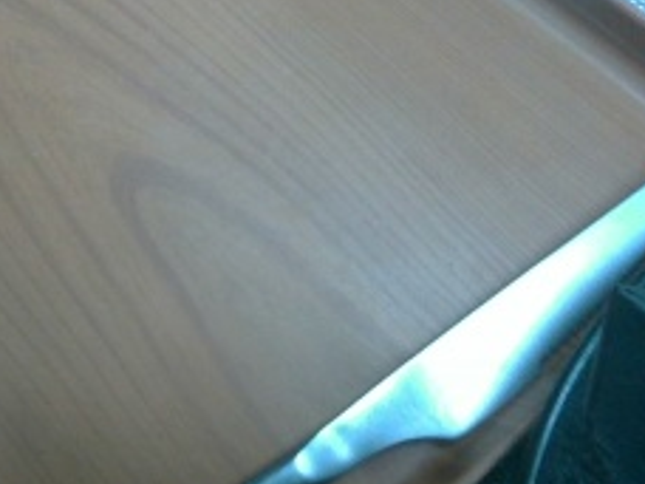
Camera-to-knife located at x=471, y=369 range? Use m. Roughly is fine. 0.15
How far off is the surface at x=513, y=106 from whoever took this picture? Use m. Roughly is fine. 0.18
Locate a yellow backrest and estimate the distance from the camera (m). No yellow backrest visible
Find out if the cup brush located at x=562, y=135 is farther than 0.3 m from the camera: Cup brush not found
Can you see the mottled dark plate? Nope
